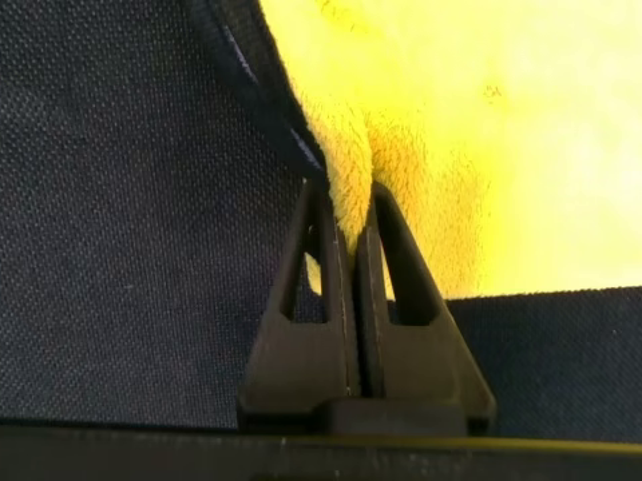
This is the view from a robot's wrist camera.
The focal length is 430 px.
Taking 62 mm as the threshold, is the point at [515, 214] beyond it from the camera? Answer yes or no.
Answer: Yes
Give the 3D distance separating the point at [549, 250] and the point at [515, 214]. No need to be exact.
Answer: About 19 mm
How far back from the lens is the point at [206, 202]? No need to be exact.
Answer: About 132 mm
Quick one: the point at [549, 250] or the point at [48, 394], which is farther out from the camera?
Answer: The point at [549, 250]
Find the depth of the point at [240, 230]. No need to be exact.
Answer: About 135 mm
